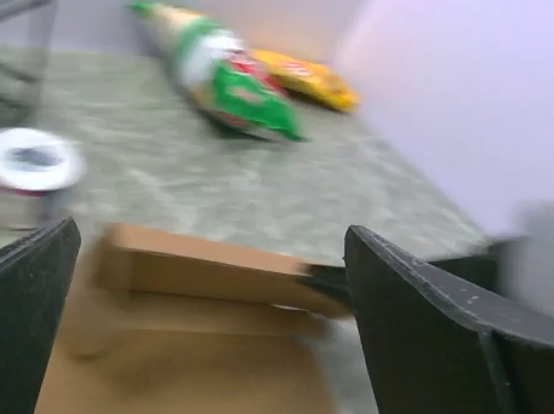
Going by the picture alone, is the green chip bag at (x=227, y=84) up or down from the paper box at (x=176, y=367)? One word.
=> Up
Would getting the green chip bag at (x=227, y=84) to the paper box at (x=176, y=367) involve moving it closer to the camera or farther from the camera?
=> Closer
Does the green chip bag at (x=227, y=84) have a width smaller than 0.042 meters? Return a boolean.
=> False
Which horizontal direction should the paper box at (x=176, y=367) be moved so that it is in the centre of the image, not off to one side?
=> Right
